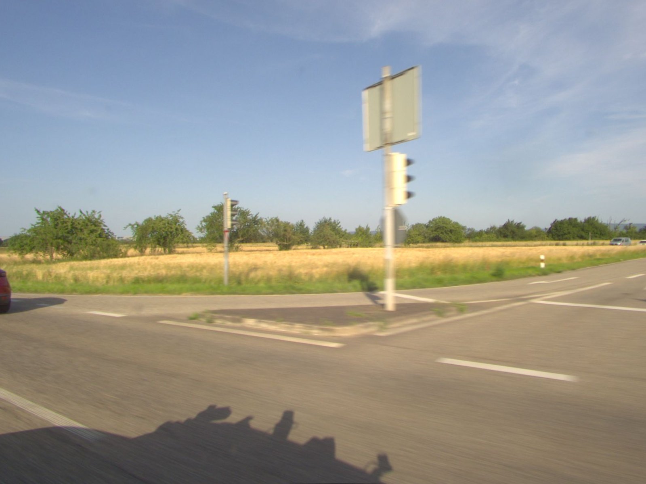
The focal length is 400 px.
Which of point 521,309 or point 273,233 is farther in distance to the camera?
point 273,233

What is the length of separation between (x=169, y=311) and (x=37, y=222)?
3790cm

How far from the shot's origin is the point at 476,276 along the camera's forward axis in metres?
18.4

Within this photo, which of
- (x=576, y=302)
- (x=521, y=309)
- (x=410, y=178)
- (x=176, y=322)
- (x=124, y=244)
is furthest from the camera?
(x=124, y=244)

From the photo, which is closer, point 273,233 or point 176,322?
point 176,322

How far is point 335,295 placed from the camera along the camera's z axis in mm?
13965

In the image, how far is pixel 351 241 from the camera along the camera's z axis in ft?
220

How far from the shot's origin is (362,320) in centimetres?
773

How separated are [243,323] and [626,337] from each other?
7021mm

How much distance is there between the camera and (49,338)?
713 cm

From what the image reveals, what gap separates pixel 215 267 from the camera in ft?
70.8

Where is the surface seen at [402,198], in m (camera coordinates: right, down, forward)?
(1.84, -0.96, 9.10)

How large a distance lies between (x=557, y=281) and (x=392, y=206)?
13.1 metres

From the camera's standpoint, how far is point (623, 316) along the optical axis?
28.2ft

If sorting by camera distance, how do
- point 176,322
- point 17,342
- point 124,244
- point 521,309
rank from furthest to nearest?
point 124,244, point 521,309, point 176,322, point 17,342

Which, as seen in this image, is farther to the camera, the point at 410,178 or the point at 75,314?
the point at 75,314

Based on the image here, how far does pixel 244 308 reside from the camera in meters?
9.81

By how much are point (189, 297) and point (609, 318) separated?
1209 centimetres

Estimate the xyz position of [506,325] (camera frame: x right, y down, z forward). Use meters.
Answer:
(3.68, 1.61, 7.76)

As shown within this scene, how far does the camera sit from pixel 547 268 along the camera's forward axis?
23.4 metres

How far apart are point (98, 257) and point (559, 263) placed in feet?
129

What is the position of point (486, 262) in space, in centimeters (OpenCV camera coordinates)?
(974, 118, 2326)

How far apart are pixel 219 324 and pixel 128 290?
830 cm
